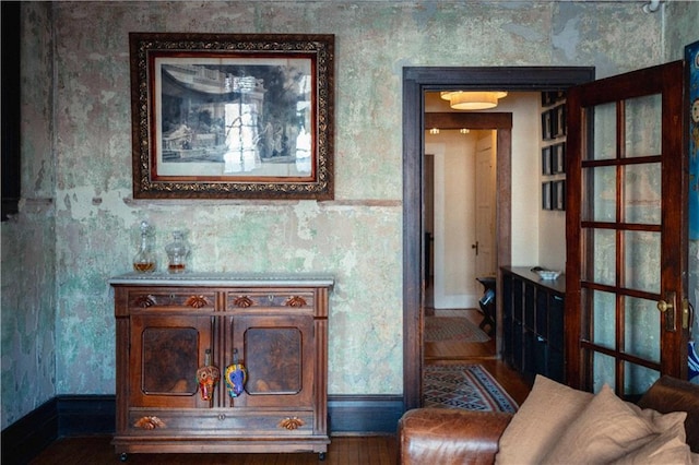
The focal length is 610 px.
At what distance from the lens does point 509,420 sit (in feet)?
7.12

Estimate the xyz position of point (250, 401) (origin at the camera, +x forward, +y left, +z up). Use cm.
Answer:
(355, 58, -98)

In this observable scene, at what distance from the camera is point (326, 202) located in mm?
3977

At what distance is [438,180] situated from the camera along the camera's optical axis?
28.6 feet

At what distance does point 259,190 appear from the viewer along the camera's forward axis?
3.95m

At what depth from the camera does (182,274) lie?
12.8 feet

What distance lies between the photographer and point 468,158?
873 centimetres

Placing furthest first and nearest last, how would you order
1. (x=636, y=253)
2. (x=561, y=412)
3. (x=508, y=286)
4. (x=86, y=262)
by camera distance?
1. (x=508, y=286)
2. (x=86, y=262)
3. (x=636, y=253)
4. (x=561, y=412)

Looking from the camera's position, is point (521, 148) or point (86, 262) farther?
point (521, 148)

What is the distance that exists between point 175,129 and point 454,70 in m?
1.85

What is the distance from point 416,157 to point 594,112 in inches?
43.8

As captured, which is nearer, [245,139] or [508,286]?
[245,139]

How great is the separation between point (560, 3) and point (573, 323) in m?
2.05

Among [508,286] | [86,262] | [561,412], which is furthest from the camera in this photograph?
[508,286]

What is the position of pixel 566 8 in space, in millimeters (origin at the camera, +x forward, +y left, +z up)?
(3930, -1399, 1449)

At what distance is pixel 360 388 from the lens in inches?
158

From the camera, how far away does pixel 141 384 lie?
3545 mm

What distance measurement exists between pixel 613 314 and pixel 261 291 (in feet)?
6.71

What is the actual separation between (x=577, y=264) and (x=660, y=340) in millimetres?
634

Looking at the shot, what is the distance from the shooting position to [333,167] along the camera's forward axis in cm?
396

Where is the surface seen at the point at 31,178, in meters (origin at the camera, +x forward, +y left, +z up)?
(3.73, 1.95, 0.33)

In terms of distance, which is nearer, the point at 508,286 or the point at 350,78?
the point at 350,78

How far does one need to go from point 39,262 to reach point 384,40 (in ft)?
8.56
